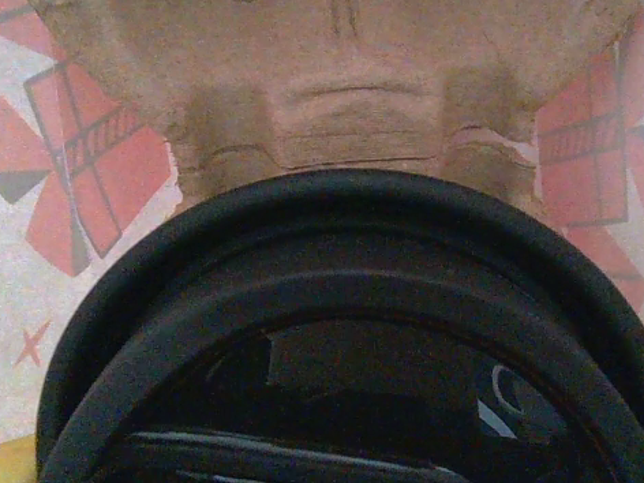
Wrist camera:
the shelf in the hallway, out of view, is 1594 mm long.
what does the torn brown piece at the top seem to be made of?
it looks like cardboard or thick brown paper.
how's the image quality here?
dim, grainy and a bit soft
If I'm looking through this camera, how far away is pixel (x=74, y=393)?
0.072 meters.
Give the depth of pixel (x=300, y=480) relative to the camera.
0.058 meters.
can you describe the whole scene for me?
a big round black object with a raised rim and a glossy, reflective middle fills the lower part of the view. behind it is a torn, creased brown piece that looks like cardboard, over a pale surface printed with red shapes and dark lines. a bit of yellow shows at the lower left edge.
Range to the spot at (x=340, y=309)?
0.058 meters.
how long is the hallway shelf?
1594 mm
